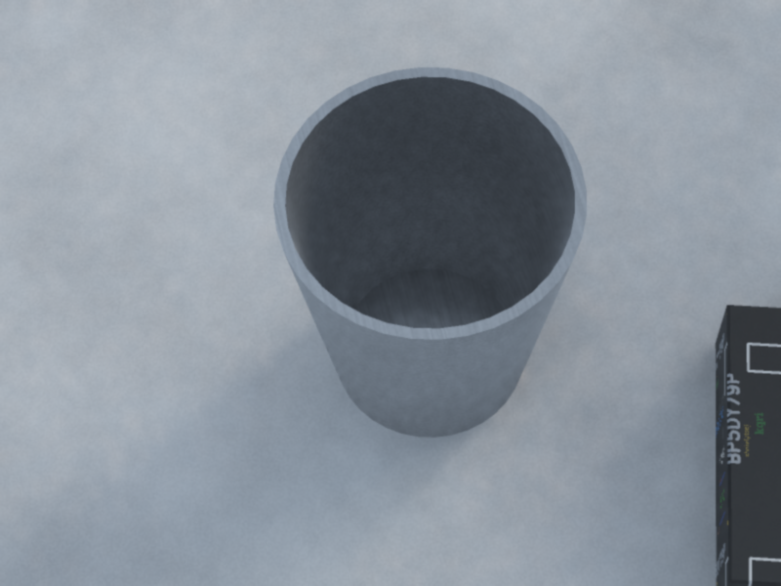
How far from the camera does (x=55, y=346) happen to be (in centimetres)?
58.3

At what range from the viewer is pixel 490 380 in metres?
0.529

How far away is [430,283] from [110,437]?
0.104 meters

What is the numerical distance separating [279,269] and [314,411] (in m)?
0.048

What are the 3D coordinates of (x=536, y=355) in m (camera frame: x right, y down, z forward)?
(0.043, 0.019, 0.579)

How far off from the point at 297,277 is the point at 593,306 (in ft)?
0.404

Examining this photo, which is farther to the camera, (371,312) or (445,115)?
(371,312)

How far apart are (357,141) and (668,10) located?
0.152 m

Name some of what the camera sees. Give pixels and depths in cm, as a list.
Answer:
- cup (430, 239): 57.6 cm

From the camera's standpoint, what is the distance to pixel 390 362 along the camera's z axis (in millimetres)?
505

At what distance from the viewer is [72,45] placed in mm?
632

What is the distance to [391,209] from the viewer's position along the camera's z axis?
1.840ft

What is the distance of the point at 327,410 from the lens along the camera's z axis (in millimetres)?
572

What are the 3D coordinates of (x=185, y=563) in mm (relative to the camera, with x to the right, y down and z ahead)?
(-57, 76, 551)

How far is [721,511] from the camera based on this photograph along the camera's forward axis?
0.541 meters

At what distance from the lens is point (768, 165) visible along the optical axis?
1.991 feet

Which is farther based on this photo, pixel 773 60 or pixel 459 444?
pixel 773 60

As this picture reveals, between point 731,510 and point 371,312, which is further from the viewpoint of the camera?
point 371,312
